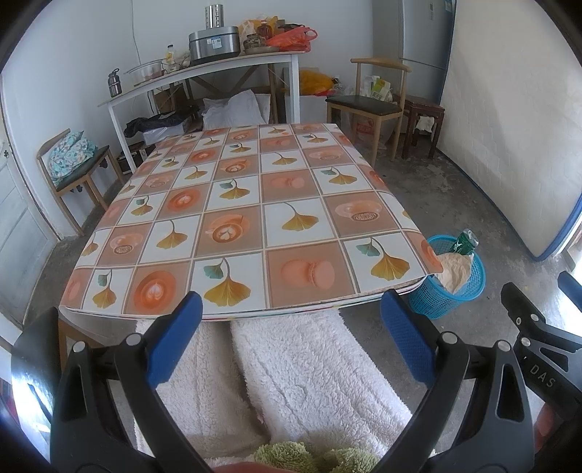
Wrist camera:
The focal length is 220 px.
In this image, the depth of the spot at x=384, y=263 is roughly 10.0 inches.
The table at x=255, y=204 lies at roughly 13.9 inches from the camera.
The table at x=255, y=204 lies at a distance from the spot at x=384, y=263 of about 8.4 inches.
